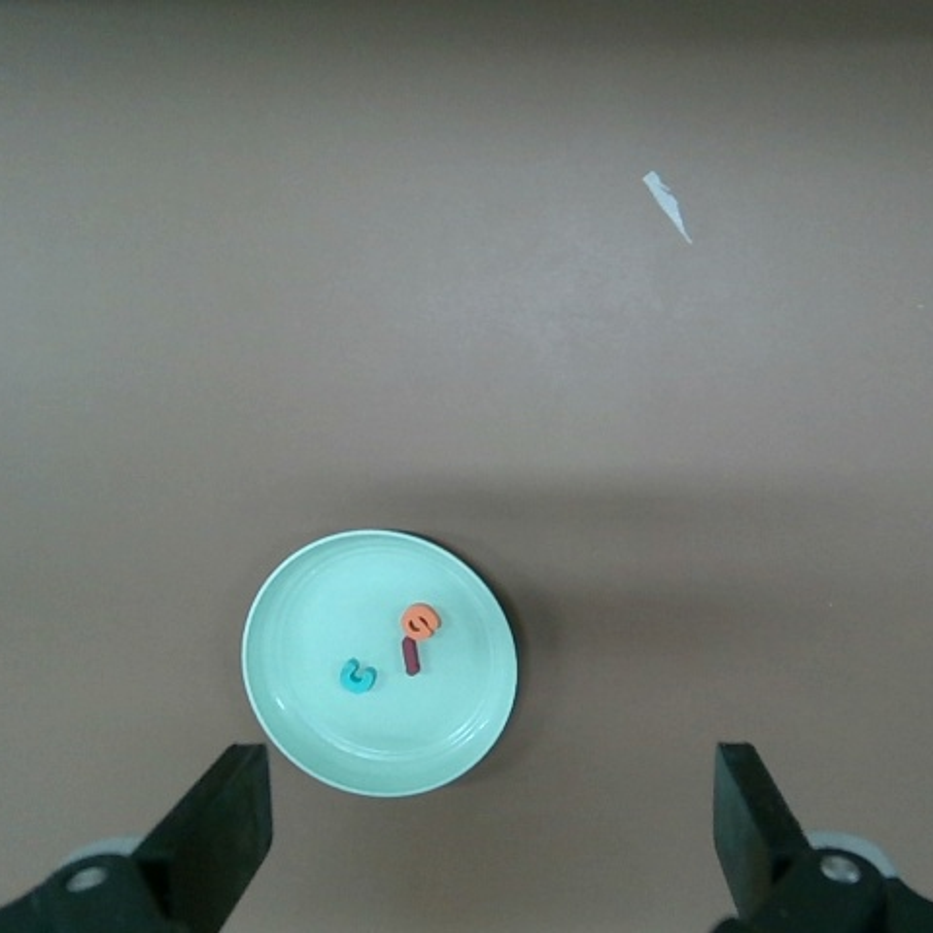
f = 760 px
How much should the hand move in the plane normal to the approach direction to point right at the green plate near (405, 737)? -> 92 millimetres left, 166 millimetres down
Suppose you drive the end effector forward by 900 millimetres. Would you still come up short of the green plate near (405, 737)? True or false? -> false
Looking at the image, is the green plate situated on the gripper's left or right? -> left
